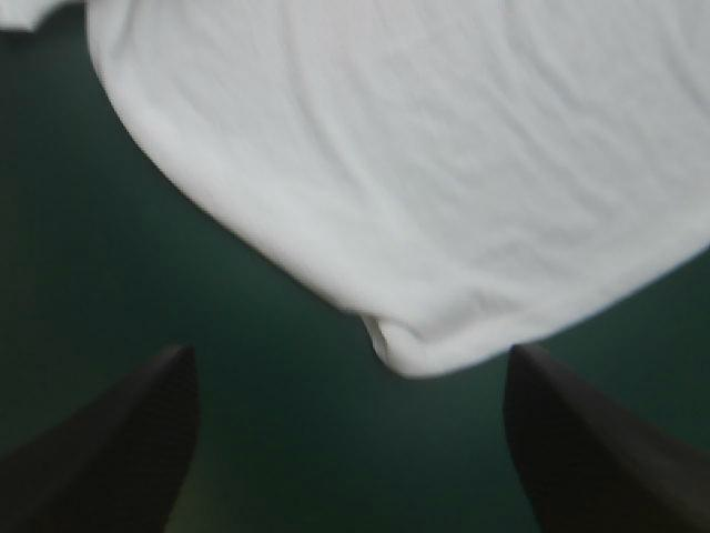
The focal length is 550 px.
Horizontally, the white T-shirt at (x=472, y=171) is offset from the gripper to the right.
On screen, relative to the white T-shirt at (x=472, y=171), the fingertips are lower.
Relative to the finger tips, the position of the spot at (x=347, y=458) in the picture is lower.
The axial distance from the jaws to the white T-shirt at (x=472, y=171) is 223 millimetres.
